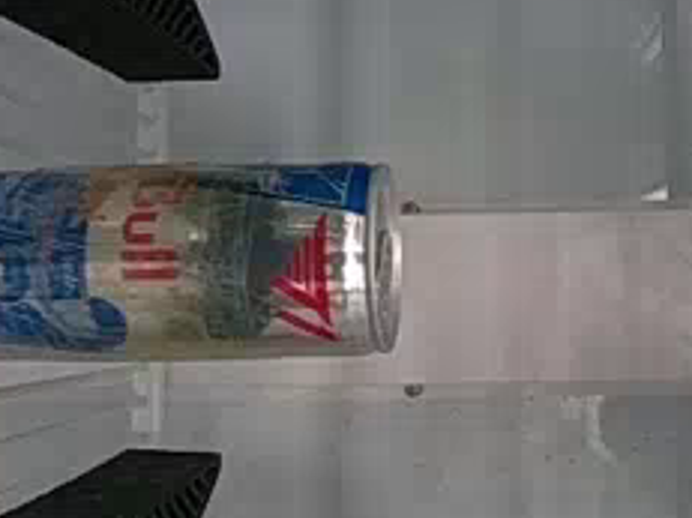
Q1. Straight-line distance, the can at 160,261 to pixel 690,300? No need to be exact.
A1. About 242 mm

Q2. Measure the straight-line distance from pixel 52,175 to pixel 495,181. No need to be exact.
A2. About 204 mm

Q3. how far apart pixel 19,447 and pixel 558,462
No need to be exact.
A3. About 235 mm

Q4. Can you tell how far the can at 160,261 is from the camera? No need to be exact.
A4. About 165 mm

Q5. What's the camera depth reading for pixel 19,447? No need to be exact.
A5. About 286 mm

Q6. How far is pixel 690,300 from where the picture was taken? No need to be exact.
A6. About 288 mm

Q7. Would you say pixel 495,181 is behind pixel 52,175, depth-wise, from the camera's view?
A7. Yes

